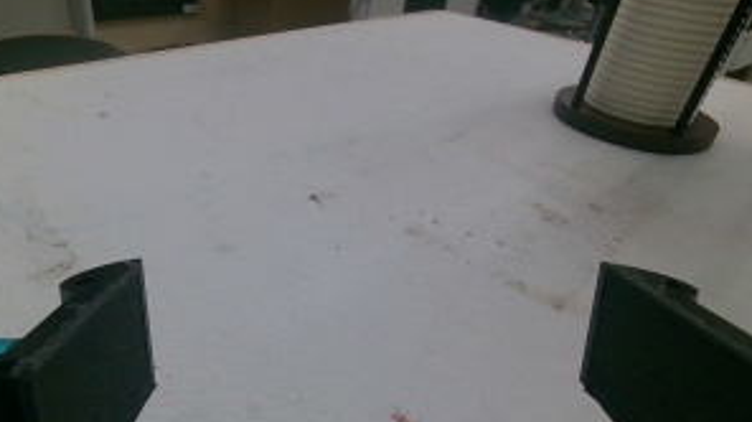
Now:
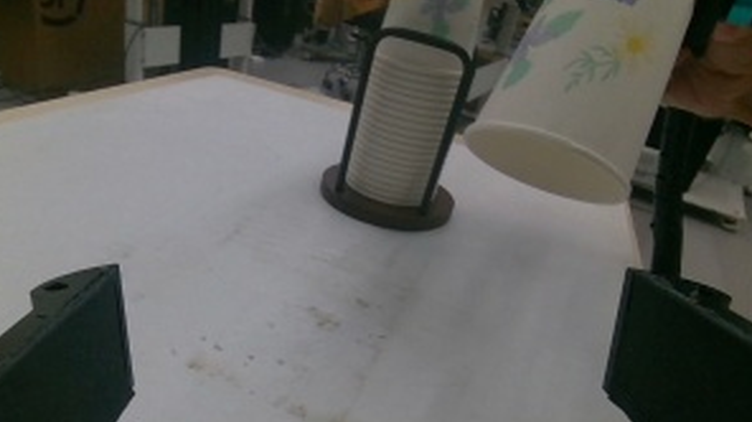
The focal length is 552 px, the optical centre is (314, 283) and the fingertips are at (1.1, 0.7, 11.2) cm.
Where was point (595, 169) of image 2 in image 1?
out of view
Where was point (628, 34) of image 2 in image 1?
out of view
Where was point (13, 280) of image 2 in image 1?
[250, 152]
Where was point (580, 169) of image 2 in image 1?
out of view
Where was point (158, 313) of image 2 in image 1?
[379, 187]
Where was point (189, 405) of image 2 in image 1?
[404, 261]
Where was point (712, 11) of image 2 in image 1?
out of view
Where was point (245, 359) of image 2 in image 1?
[463, 235]
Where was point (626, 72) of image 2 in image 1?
out of view
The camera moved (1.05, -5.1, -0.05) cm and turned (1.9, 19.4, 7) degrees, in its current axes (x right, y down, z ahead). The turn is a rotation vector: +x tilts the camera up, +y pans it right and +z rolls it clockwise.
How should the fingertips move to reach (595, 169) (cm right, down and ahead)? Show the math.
Match in image 1: out of view, so can't triangulate
Depth by eye ≈ 19.6 cm
Right of the camera = (x − centre x) × depth ÷ focal length = (595 − 314) × 19.6 ÷ 552 = 10.0 cm
Down from the camera = (y − centre y) × depth ÷ focal length = (169 − 283) × 19.6 ÷ 552 = -4.0 cm
Offset = (right, down, depth) − fingertips = (10.0, -4.0, 19.6) − (1.1, 0.7, 11.2) = (8.9, -4.7, 8.4) cm
Is that point where the fingertips would close? no
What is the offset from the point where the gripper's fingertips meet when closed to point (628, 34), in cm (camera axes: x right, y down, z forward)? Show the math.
Match in image 1: out of view, so can't triangulate
Depth by eye ≈ 19.5 cm
Right of the camera = (x − centre x) × depth ÷ focal length = (628 − 314) × 19.5 ÷ 552 = 11.1 cm
Down from the camera = (y − centre y) × depth ÷ focal length = (34 − 283) × 19.5 ÷ 552 = -8.8 cm
Offset = (right, down, depth) − fingertips = (11.1, -8.8, 19.5) − (1.1, 0.7, 11.2) = (10.0, -9.5, 8.3) cm
Is that point where the fingertips would close? no
